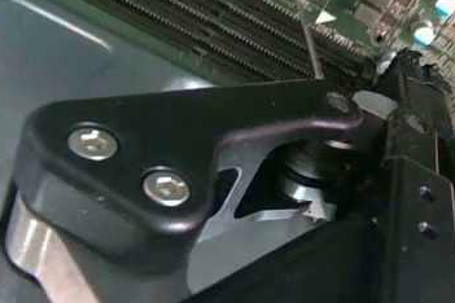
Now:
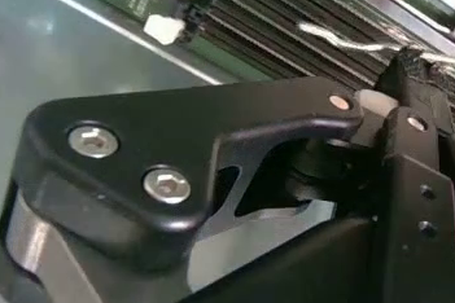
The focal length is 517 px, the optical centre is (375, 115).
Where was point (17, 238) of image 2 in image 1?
on the gripper
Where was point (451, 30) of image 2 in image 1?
out of view
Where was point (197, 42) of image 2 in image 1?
out of view
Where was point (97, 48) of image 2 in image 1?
out of view
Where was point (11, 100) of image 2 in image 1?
out of view
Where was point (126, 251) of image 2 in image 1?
on the gripper
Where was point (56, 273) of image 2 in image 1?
on the gripper
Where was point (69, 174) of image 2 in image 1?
on the gripper
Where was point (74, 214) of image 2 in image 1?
on the gripper
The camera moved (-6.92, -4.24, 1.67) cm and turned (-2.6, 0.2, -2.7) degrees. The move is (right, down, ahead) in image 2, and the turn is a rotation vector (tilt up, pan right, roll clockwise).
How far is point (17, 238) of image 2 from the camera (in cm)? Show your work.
Match in image 1: it moves with the camera, so can't triangulate
Depth by eye ≈ 7.2 cm
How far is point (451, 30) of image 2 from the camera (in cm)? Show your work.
Match in image 1: out of view, so can't triangulate
Depth by eye ≈ 17.0 cm
